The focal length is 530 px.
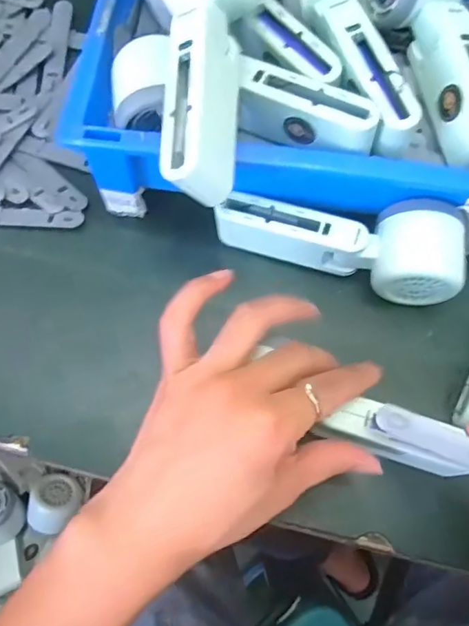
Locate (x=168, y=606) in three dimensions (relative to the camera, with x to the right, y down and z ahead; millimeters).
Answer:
(-60, 269, 482)

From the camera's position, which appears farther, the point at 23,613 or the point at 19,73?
the point at 19,73

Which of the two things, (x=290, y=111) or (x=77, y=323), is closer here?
(x=290, y=111)

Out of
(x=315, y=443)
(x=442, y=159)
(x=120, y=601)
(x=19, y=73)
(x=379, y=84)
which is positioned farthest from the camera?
(x=19, y=73)

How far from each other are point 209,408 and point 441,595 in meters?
0.405

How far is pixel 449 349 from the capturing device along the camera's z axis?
36.8 cm

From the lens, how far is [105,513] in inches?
10.36

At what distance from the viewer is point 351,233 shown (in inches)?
13.77

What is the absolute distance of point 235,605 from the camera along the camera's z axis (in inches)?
20.91

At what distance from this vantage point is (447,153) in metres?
0.354

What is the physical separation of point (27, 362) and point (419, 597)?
0.440 m

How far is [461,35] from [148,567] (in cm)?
35.7

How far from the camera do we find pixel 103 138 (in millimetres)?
324

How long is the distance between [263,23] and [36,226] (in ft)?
0.682

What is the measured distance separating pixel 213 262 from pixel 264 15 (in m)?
0.166

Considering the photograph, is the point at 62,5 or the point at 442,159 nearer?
the point at 442,159

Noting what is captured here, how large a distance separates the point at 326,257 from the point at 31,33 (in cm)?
31.2

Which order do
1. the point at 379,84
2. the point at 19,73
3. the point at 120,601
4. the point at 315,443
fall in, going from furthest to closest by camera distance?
1. the point at 19,73
2. the point at 379,84
3. the point at 315,443
4. the point at 120,601

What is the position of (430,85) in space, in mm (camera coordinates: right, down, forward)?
(130, -150, 357)

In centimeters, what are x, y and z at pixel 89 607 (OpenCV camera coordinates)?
(-6.6, 13.5, 24.1)

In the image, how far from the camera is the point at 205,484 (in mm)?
248

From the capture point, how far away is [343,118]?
31.7 cm

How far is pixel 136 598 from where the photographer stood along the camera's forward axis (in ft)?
0.796
